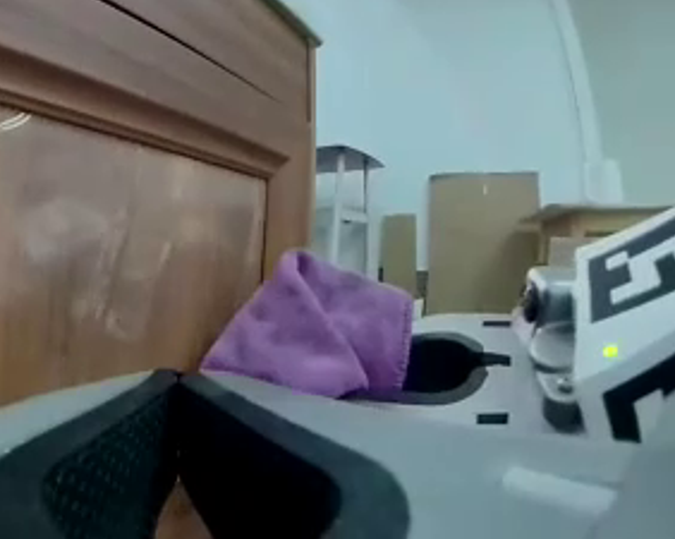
In this image, the depth of the surface at (94, 295) is roughly 118 millimeters.
From the surface at (259, 257) to the surface at (108, 358) it is 119 millimeters.
The surface at (166, 101) appears at a camera distance of 133 millimeters.
Between the surface at (166, 101) and the surface at (128, 288), the distance is 85 millimeters.
From the surface at (415, 8) to the surface at (444, 46) it is 353 millimeters.
Between the surface at (259, 257) and the surface at (128, 288), the nearer to the camera turns out to be the surface at (128, 288).
